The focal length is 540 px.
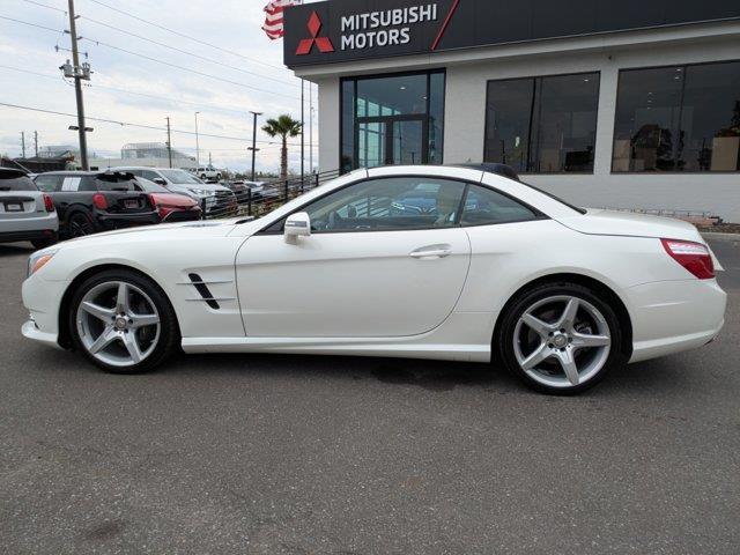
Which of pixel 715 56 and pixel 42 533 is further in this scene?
pixel 715 56

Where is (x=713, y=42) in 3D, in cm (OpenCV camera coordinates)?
(767, -525, 1201)

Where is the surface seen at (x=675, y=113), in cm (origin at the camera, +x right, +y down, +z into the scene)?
(709, -379, 1248)

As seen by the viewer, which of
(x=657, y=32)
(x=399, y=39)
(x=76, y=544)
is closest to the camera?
(x=76, y=544)

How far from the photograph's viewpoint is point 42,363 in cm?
395

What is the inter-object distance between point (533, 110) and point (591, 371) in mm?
11832

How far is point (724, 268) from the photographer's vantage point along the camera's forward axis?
791cm

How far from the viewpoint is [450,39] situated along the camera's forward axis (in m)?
13.6

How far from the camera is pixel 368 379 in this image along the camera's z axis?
3619 mm

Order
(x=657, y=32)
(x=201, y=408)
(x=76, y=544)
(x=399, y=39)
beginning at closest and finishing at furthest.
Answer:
1. (x=76, y=544)
2. (x=201, y=408)
3. (x=657, y=32)
4. (x=399, y=39)

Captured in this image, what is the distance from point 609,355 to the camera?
3291mm

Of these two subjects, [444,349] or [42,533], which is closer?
[42,533]

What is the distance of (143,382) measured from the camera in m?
3.58

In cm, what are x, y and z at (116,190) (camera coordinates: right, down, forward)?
(-492, -169, 1043)

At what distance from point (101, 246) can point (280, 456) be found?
2.05 metres

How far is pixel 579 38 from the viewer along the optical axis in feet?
40.9

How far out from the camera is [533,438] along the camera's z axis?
2828 millimetres

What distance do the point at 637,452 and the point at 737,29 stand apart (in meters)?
12.4

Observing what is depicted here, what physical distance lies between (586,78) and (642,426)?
1235 cm

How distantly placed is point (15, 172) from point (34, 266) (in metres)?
6.81

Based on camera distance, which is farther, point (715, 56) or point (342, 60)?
point (342, 60)

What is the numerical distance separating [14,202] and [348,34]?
374 inches

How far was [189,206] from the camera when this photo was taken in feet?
38.4
